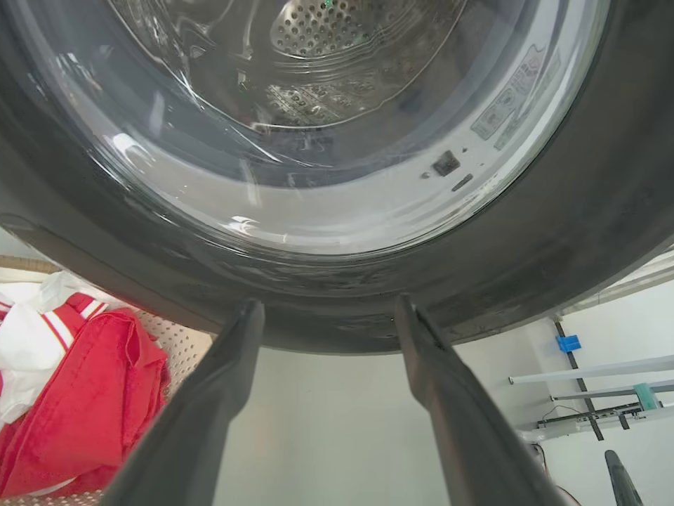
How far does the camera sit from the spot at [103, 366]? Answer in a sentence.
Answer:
The spot at [103, 366] sits about 13.8 in away.
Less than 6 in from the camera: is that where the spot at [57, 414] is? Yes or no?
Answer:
No
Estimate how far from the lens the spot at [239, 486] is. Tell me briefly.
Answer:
19.0 in from the camera.
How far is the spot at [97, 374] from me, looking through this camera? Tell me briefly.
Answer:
Somewhere near 13.6 in.
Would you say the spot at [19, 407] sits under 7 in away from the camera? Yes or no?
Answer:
No
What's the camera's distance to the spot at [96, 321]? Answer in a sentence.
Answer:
The spot at [96, 321] sits about 14.1 in away.
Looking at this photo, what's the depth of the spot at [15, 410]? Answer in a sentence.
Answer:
That's 12.8 in.
